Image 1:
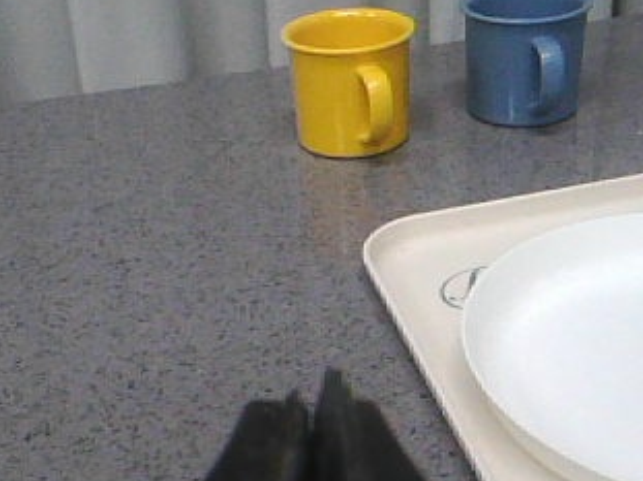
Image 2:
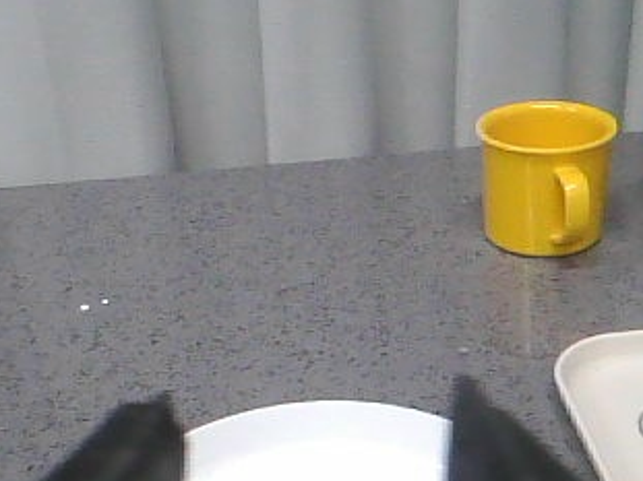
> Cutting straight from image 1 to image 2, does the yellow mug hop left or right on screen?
right
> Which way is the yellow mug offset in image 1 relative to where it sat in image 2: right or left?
left
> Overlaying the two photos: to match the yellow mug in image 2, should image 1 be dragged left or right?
right
